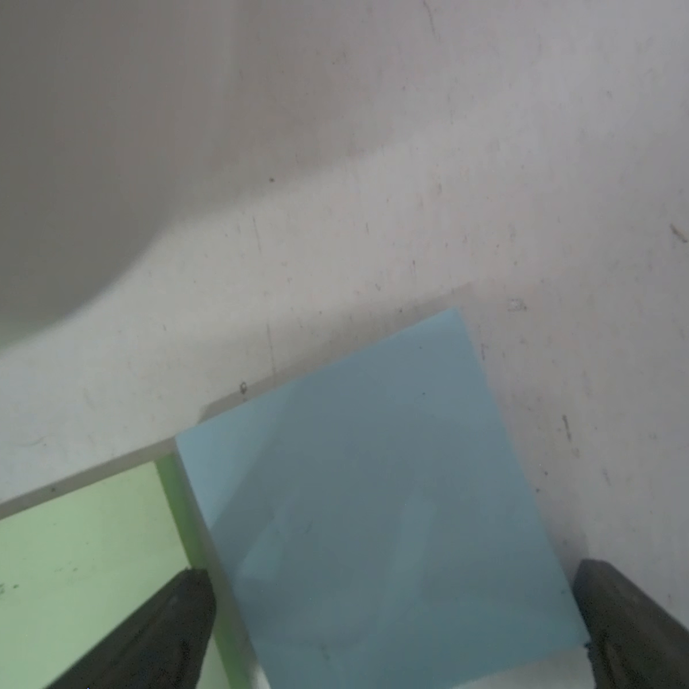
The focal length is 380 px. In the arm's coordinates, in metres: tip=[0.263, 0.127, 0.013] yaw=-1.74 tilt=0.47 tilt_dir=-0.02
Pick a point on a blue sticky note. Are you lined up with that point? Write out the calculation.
Blue sticky note: at (374, 490)
Going straight down, the gripper lands at: (381, 579)
Offset right in the picture ≈ -0.002 m
Offset up in the picture ≈ 0.021 m
Picture right, in the arm's axes = (cos(yaw), sin(yaw)) = (cos(-1.74), sin(-1.74)) = (-0.168, -0.986)
Picture up, in the arm's axes = (-sin(yaw), cos(yaw)) = (0.986, -0.168)
Move = offset right * picture right + offset up * picture up = -0.002 * (-0.168, -0.986) + 0.021 * (0.986, -0.168) = (0.021, -0.002) m
Target = tip + move = (0.263, 0.127) + (0.021, -0.002) = (0.284, 0.125) m
Distance to move = sqrt(0.021^2 + (-0.002)^2) = 0.021 m
Lined up (within 0.02 m)? 0.021 >= 0.02, so no
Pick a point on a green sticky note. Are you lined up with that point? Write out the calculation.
Green sticky note: at (41, 597)
Going straight down, the gripper lands at: (381, 579)
Offset right in the picture ≈ -0.092 m
Offset up in the picture ≈ -0.010 m
Picture right, in the arm's axes = (cos(yaw), sin(yaw)) = (cos(-1.74), sin(-1.74)) = (-0.168, -0.986)
Picture up, in the arm's axes = (-sin(yaw), cos(yaw)) = (0.986, -0.168)
Move = offset right * picture right + offset up * picture up = -0.092 * (-0.168, -0.986) + (-0.010) * (0.986, -0.168) = (0.006, 0.092) m
Target = tip + move = (0.263, 0.127) + (0.006, 0.092) = (0.269, 0.219) m
Distance to move = sqrt(0.006^2 + 0.092^2) = 0.092 m
Lined up (within 0.02 m)? 0.092 >= 0.02, so no
